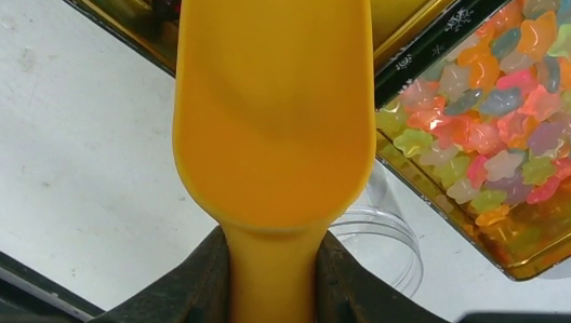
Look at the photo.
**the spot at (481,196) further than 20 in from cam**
No.

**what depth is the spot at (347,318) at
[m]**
Around 0.08 m.

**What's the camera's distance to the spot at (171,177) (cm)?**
Around 26 cm.

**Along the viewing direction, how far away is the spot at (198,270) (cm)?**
Around 10 cm.

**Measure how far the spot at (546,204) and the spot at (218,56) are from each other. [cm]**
Around 25 cm.

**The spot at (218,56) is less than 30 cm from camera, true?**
Yes.

